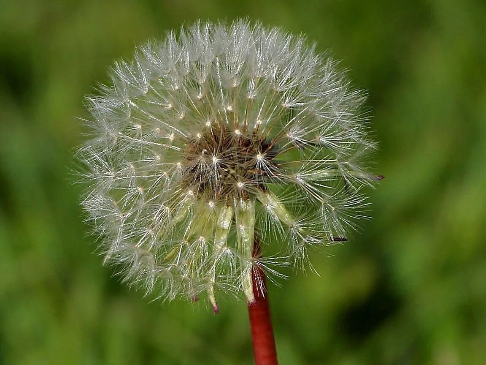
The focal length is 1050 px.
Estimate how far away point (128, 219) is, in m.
0.164
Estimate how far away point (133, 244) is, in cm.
16.0
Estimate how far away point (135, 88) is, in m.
0.170
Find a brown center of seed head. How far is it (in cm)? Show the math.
Location: (228, 163)
Opposite edges: (182, 167), (274, 159)
Span in pixels = √((274 - 182)² + (167 - 159)²) = 92 px
True span ≈ 1.4 cm
Depth = focal length × true span / span in pixels = 1050 × 1.4 / 92 = 16.0 cm
